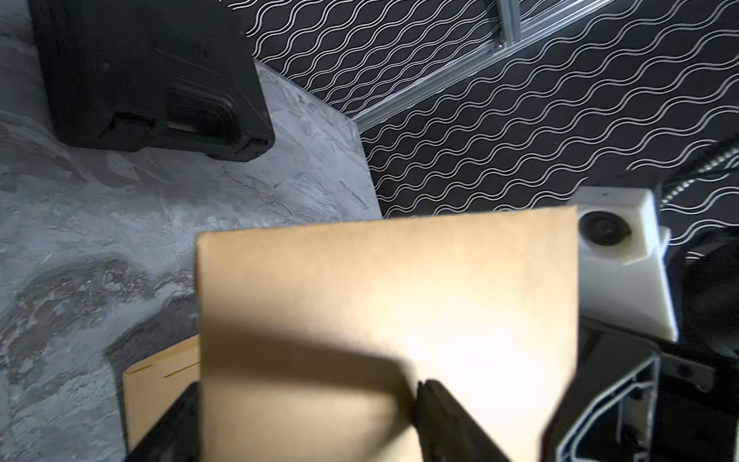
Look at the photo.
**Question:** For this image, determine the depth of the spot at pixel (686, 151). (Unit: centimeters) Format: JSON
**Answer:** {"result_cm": 68.3}

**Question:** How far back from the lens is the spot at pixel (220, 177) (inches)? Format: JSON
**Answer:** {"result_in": 15.6}

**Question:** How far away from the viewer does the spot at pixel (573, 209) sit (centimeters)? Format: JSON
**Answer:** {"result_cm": 12.8}

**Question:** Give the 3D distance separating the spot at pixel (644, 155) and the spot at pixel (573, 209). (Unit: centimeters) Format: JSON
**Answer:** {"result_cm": 73.3}

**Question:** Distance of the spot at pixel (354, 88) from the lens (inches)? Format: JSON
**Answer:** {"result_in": 31.2}

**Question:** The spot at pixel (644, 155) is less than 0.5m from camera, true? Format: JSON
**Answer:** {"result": false}

